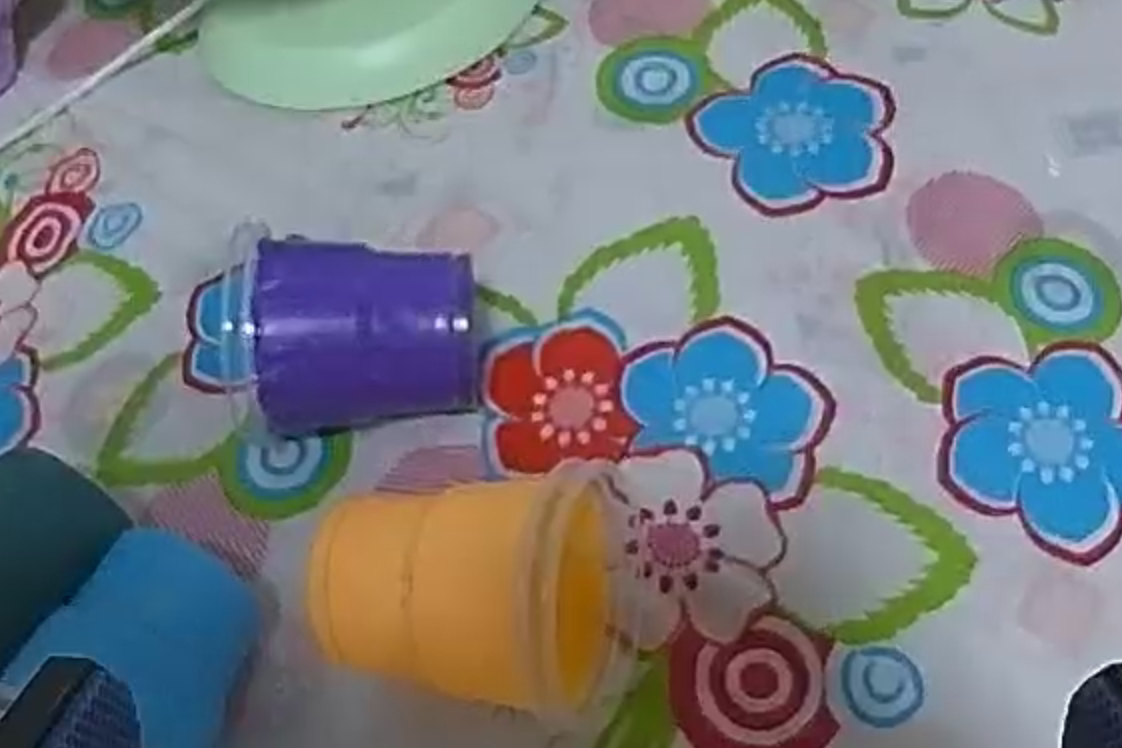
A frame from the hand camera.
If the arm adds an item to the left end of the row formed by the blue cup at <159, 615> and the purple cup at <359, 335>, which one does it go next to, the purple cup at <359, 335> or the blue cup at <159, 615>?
the blue cup

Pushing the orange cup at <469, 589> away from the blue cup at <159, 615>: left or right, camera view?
right

